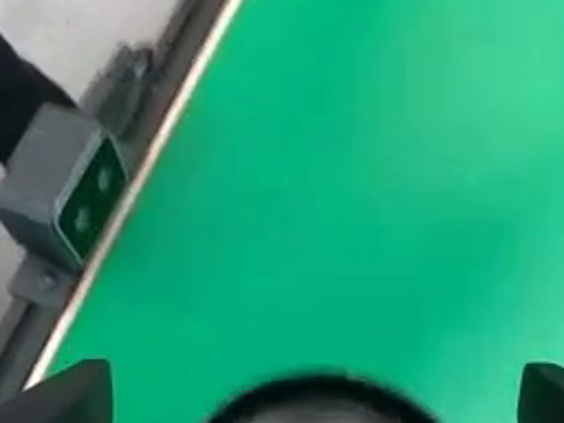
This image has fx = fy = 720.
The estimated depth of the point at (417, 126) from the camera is 32.3 cm.
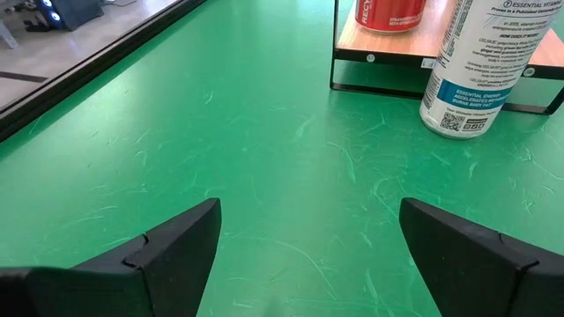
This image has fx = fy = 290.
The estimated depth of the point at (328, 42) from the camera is 39.2 cm.
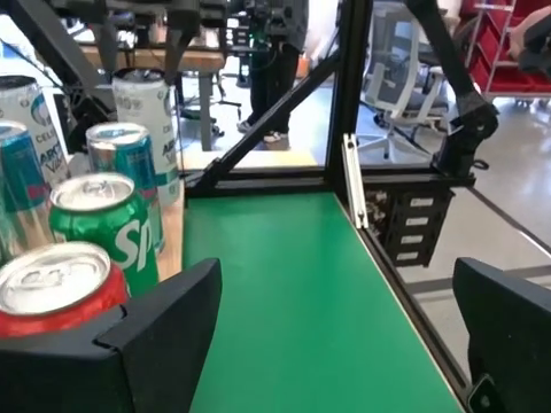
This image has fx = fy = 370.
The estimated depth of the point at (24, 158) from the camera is 34.1 cm.
